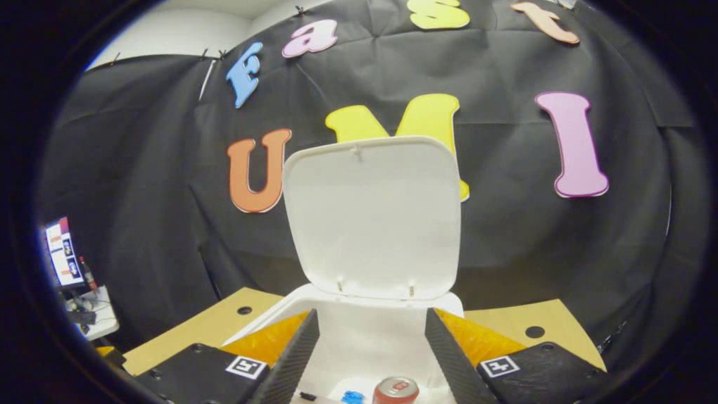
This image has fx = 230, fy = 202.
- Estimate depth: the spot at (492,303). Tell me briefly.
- The camera is 0.470 m from the spot at (492,303).
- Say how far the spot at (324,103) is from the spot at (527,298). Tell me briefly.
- Roughly 0.857 m in a straight line.
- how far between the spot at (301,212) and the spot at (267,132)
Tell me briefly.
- Around 0.579 m, point to point.
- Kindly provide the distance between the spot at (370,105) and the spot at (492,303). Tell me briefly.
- 0.692 m
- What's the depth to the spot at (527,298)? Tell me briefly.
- The camera is 0.429 m from the spot at (527,298).
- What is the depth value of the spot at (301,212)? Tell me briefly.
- I'd say 0.253 m.
